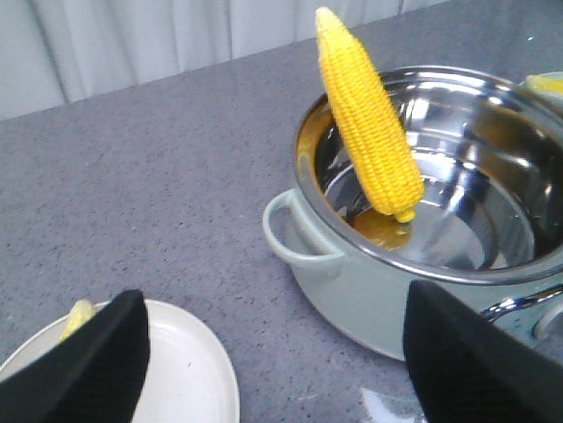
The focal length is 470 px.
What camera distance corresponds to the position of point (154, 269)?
0.47 metres

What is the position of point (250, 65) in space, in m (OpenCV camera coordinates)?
(-0.046, -0.216, 0.693)

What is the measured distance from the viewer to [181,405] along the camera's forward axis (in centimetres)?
37.2

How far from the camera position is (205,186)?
54.4cm

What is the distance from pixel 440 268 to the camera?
0.30 meters

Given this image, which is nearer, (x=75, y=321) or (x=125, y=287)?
(x=75, y=321)

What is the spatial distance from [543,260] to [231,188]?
330 millimetres

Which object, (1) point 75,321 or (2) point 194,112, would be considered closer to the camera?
(1) point 75,321

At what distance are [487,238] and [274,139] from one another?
270mm

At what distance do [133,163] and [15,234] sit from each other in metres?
0.15

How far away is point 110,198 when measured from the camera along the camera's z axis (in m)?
0.54

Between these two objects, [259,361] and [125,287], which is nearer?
[259,361]

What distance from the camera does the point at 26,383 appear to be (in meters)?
0.08

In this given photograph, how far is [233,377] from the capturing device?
1.214 ft

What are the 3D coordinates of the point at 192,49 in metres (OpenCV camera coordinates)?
(-0.126, -0.230, 0.667)

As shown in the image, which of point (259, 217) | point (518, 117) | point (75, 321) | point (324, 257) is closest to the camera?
point (324, 257)

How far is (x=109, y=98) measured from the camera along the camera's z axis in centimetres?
64.2

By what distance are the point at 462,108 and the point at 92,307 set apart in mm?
376

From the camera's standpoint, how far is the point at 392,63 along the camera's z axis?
70.6 cm

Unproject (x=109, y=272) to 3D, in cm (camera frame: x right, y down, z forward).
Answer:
(-17.0, 6.0, 46.8)

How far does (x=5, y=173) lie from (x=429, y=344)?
586 mm

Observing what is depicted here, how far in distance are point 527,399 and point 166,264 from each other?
1.410ft

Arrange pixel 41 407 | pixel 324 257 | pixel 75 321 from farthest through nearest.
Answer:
pixel 75 321 > pixel 324 257 > pixel 41 407
